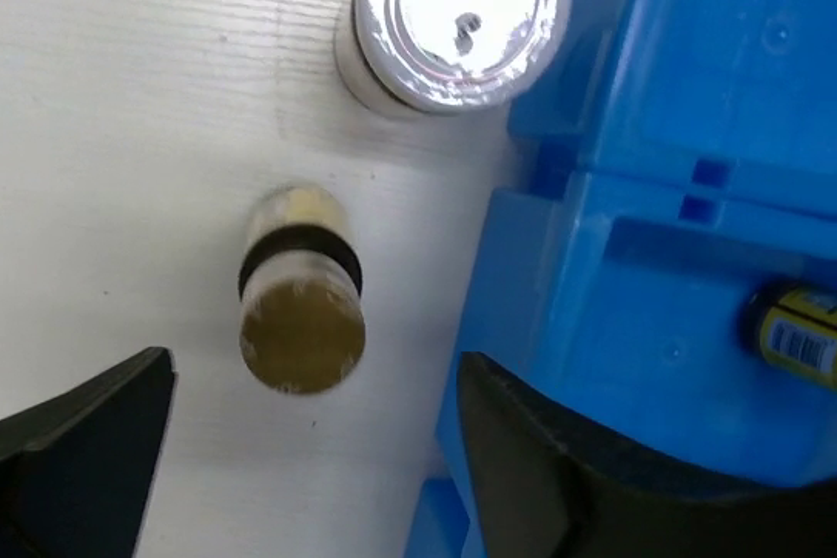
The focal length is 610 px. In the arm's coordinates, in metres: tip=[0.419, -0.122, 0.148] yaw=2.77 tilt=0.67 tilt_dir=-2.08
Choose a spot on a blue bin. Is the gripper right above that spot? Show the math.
Blue bin: at (692, 77)
Spot straight below the gripper: (311, 363)
Gap right in the image ~ 0.181 m
Gap up in the image ~ 0.084 m
Image right, in the arm's axes = (cos(yaw), sin(yaw)) = (cos(2.77), sin(2.77)) = (-0.932, 0.363)
Image up, in the arm's axes = (-sin(yaw), cos(yaw)) = (-0.363, -0.932)
Move = gap right * image right + gap up * image up = 0.181 * (-0.932, 0.363) + 0.084 * (-0.363, -0.932) = (-0.199, -0.013) m
Target = tip + move = (0.419, -0.122) + (-0.199, -0.013) = (0.220, -0.135) m
Distance to move = sqrt((-0.199)**2 + (-0.013)**2) = 0.199 m
Lined up (within 0.02 m)? 0.199 >= 0.02, so no
